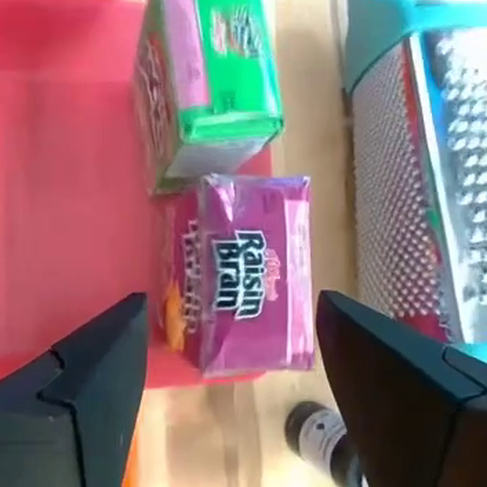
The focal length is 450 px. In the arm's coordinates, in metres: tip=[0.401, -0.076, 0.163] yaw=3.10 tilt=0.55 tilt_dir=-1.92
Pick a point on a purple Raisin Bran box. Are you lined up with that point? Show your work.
Purple Raisin Bran box: at (243, 271)
Where the gripper would land: (206, 313)
Error right in the picture ≈ 0.011 m
Error up in the picture ≈ 0.014 m
Picture right, in the arm's axes = (cos(yaw), sin(yaw)) = (cos(3.10), sin(3.10)) = (-0.999, 0.042)
Picture up, in the arm's axes = (-sin(yaw), cos(yaw)) = (-0.042, -0.999)
Move = error right * picture right + error up * picture up = 0.011 * (-0.999, 0.042) + 0.014 * (-0.042, -0.999) = (-0.012, -0.014) m
Goal = tip + move = (0.401, -0.076) + (-0.012, -0.014) = (0.389, -0.090) m
Length of the move = sqrt((-0.012)^2 + (-0.014)^2) = 0.018 m
Lined up (within 0.02 m)? 0.018 < 0.02, so yes
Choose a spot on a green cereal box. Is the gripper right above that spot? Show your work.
Green cereal box: at (210, 82)
Where the gripper would land: (206, 313)
Error right in the picture ≈ 0.000 m
Error up in the picture ≈ 0.081 m
Picture right, in the arm's axes = (cos(yaw), sin(yaw)) = (cos(3.10), sin(3.10)) = (-0.999, 0.042)
Picture up, in the arm's axes = (-sin(yaw), cos(yaw)) = (-0.042, -0.999)
Move = error right * picture right + error up * picture up = 0.000 * (-0.999, 0.042) + 0.081 * (-0.042, -0.999) = (-0.003, -0.081) m
Goal = tip + move = (0.401, -0.076) + (-0.003, -0.081) = (0.398, -0.157) m
Length of the move = sqrt((-0.003)^2 + (-0.081)^2) = 0.081 m
Lined up (within 0.02 m)? 0.081 >= 0.02, so no
